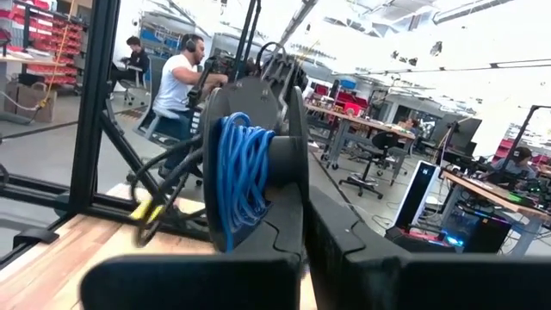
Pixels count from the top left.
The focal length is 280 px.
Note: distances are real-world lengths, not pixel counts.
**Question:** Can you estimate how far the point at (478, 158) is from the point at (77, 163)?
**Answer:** They're about 376 cm apart.

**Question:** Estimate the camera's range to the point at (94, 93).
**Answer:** Depth: 53 cm.

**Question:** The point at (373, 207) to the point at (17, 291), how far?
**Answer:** ~348 cm

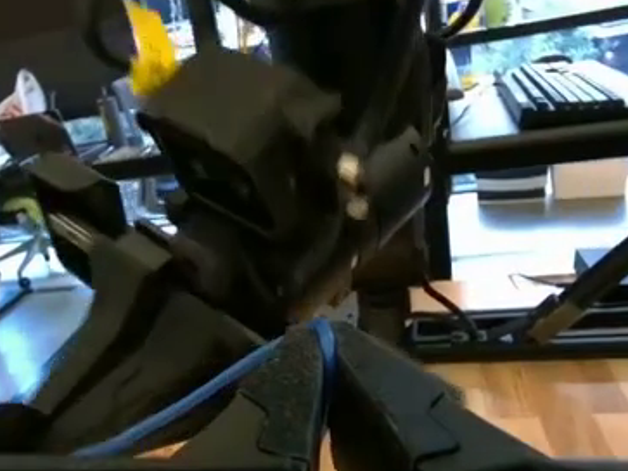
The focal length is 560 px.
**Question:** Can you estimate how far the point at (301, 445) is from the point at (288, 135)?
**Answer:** They're about 13 cm apart.

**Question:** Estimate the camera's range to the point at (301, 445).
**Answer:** Depth: 6 cm.

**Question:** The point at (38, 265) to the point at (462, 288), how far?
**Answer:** ~330 cm

